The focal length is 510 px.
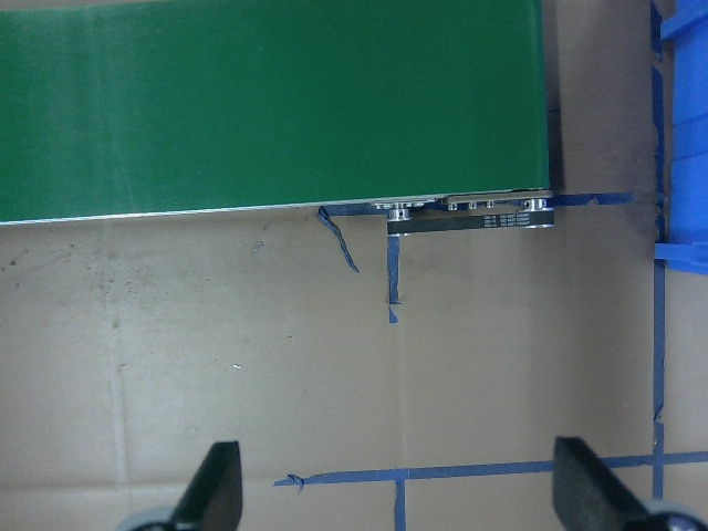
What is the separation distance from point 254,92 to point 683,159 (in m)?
0.36

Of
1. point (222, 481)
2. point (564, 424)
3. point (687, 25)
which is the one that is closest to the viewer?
point (222, 481)

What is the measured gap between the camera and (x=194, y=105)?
0.37m

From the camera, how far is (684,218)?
43.4 cm

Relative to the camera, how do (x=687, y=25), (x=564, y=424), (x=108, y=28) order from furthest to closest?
(x=564, y=424) → (x=687, y=25) → (x=108, y=28)

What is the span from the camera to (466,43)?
1.233 feet

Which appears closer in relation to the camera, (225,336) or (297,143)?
(297,143)

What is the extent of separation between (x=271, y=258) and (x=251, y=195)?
0.09 meters

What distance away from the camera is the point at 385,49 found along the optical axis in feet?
1.23

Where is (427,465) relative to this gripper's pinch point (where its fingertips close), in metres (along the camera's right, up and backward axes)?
(0.053, -0.124, -0.307)

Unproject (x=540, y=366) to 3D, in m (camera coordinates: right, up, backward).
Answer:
(0.166, -0.091, -0.463)

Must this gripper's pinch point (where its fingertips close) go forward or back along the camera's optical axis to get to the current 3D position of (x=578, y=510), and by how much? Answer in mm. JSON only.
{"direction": "back", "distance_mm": 31}

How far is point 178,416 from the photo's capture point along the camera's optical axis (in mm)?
458

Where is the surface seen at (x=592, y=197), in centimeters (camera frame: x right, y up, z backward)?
(20.8, 6.0, -45.4)

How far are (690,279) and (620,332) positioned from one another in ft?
0.26

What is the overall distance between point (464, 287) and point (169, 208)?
253 millimetres

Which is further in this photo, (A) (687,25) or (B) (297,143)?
(A) (687,25)

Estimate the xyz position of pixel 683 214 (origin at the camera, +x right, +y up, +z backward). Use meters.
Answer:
(0.278, 0.044, -0.436)

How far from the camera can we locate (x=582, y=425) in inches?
18.41

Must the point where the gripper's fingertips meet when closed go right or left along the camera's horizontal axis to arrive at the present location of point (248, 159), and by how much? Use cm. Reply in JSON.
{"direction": "left", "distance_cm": 9.1}

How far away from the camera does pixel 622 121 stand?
450mm

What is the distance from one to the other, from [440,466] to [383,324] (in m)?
0.14

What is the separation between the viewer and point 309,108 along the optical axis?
376mm

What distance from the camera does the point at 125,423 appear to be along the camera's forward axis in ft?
1.50

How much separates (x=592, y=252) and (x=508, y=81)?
0.581ft

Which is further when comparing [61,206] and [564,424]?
[564,424]

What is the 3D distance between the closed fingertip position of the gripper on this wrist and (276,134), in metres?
0.27
